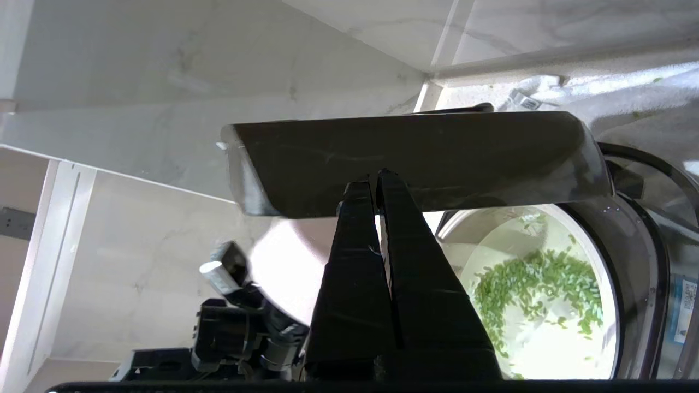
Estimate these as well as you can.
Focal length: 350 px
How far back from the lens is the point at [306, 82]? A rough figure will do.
The point at [306, 82] appears at a camera distance of 77 centimetres.
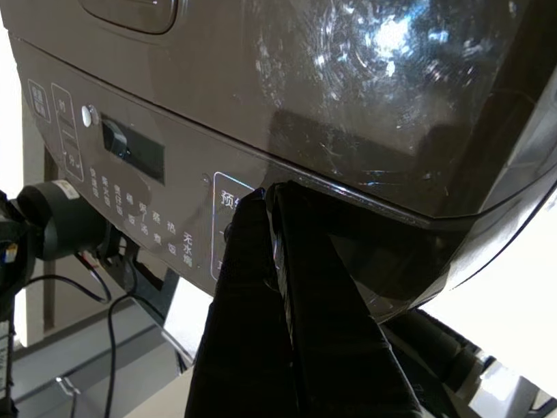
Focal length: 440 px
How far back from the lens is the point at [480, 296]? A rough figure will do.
The point at [480, 296] appears at a camera distance of 30 centimetres.
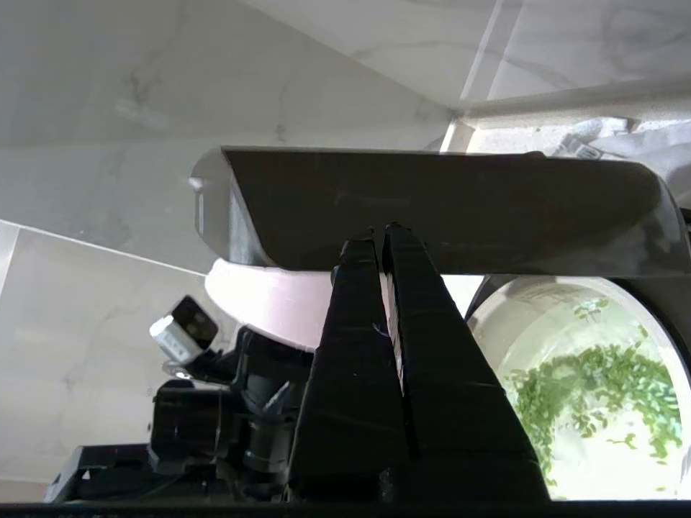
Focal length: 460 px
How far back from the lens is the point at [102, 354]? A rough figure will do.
The point at [102, 354] appears at a camera distance of 122 centimetres.
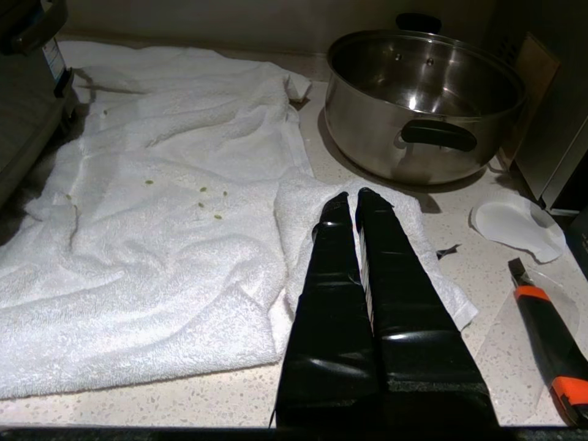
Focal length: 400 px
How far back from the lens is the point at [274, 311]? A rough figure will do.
The point at [274, 311] appears at a camera distance of 35 centimetres.
